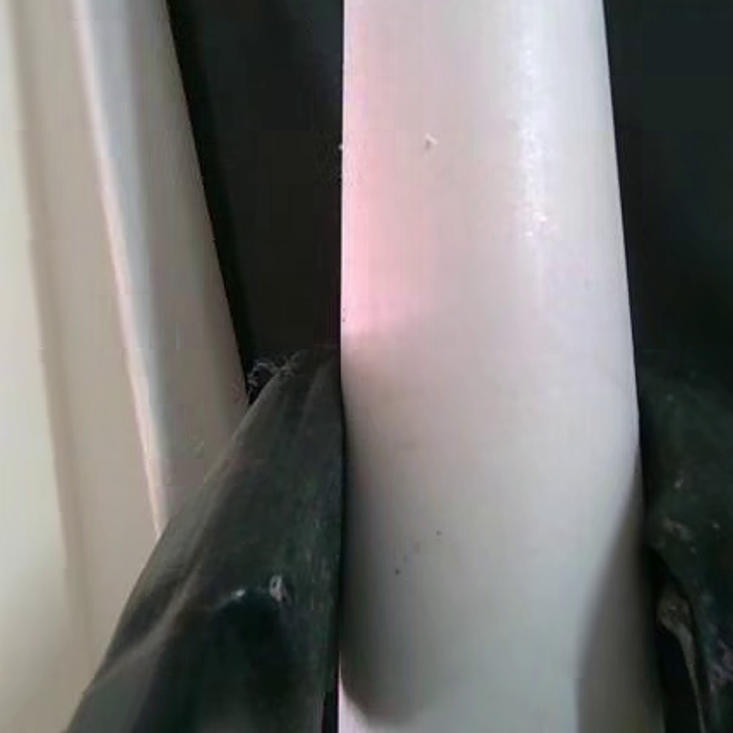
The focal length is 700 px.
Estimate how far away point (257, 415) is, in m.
0.078
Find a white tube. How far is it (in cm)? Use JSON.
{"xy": [494, 617], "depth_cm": 6.7}
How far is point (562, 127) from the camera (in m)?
0.080
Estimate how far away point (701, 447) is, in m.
0.069
